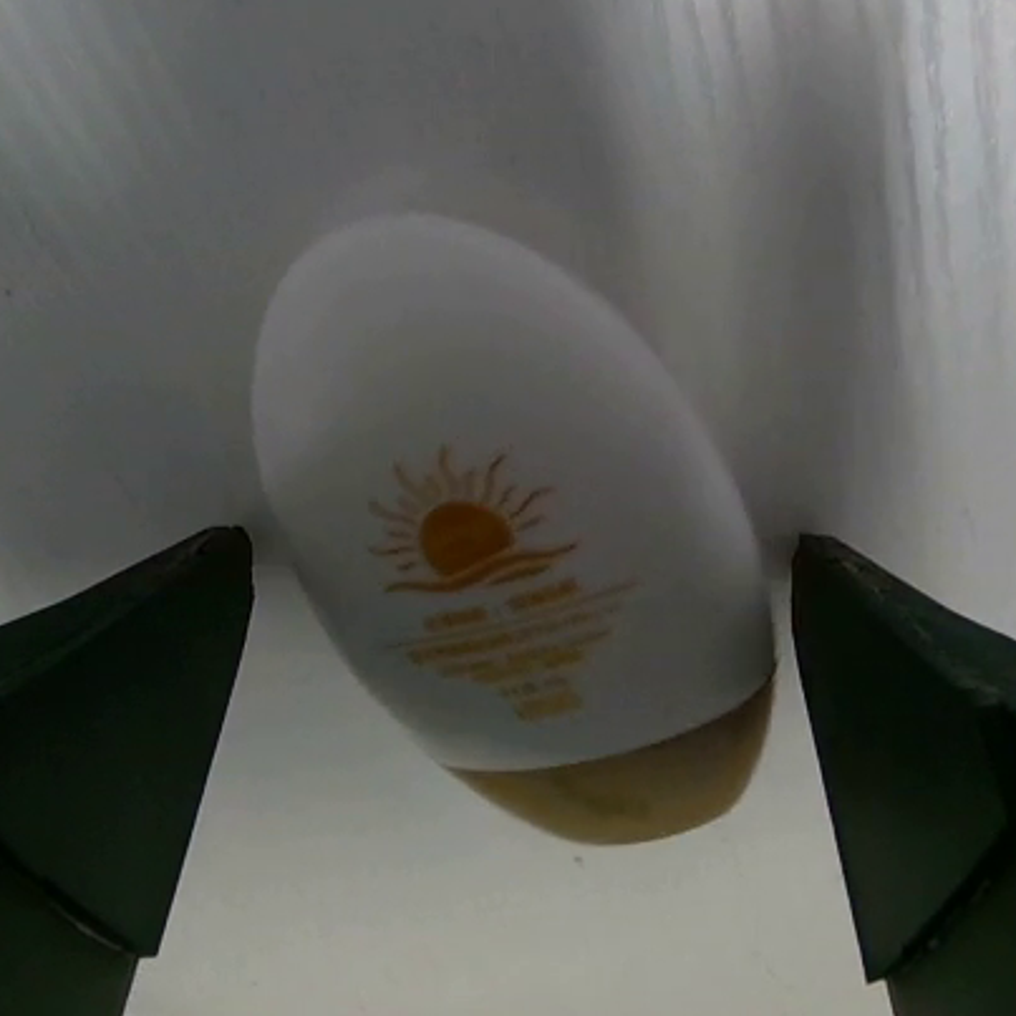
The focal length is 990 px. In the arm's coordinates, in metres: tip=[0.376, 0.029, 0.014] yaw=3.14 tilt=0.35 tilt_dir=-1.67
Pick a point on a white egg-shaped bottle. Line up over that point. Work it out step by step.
White egg-shaped bottle: pixel (495, 455)
Spot straight below the gripper: (515, 552)
Gap right in the picture: about -0.002 m
Gap up in the picture: about 0.028 m
Picture right, in the arm's axes = (cos(yaw), sin(yaw)) = (cos(3.14), sin(3.14)) = (-1.000, 0.002)
Picture up, in the arm's axes = (-sin(yaw), cos(yaw)) = (-0.002, -1.000)
Move = gap right * picture right + gap up * picture up = -0.002 * (-1.000, 0.002) + 0.028 * (-0.002, -1.000) = (0.002, -0.028) m
New position = tip + move = (0.376, 0.029) + (0.002, -0.028) = (0.378, 0.001) m
Distance to move = sqrt(0.002^2 + (-0.028)^2) = 0.028 m
Lined up already (within 0.02 m)? 0.028 >= 0.02, so no
